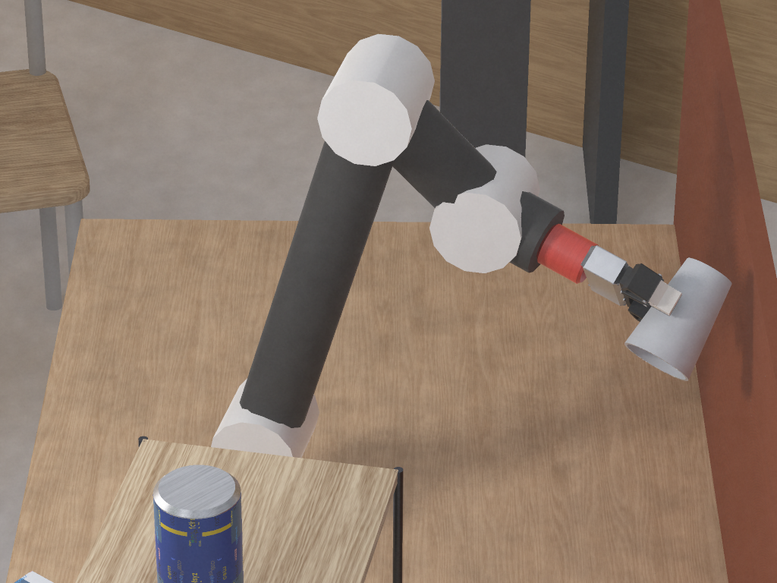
Measured point to point, the cup at pixel [685, 323] and the spot at pixel [373, 253] are 0.8 metres apart.
The cup at pixel [685, 323] has a depth from the camera of 2.6 metres.
From where the picture was taken, the spot at pixel [121, 474] is about 3.0 metres away.
The spot at pixel [220, 446] has a depth from the camera of 2.8 metres.
